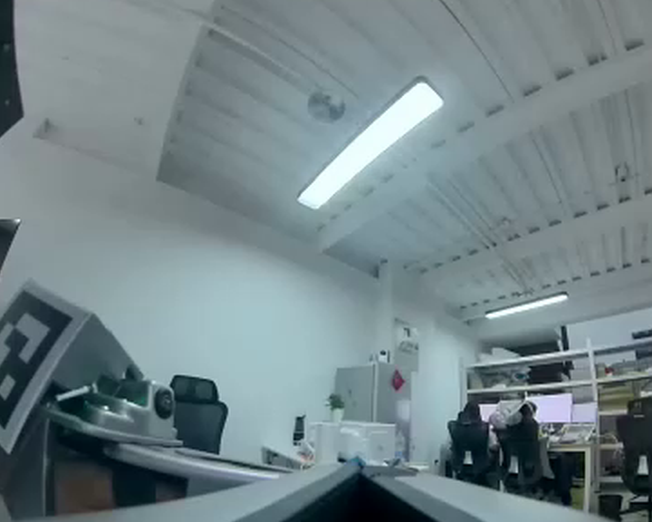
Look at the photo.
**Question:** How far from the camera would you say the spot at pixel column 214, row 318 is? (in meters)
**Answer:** 2.083 meters from the camera.

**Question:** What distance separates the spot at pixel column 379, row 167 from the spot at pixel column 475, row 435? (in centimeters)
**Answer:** That's roughly 287.8 centimeters.

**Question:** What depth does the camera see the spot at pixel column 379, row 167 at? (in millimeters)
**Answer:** The depth is 2168 millimeters.

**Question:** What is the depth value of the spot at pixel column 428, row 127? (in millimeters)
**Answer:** It's about 1793 millimeters away.

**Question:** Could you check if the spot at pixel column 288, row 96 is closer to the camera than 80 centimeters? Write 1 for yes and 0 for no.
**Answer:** 0

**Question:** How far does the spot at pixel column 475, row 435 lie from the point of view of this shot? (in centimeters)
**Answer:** Looks like 228.1 centimeters.

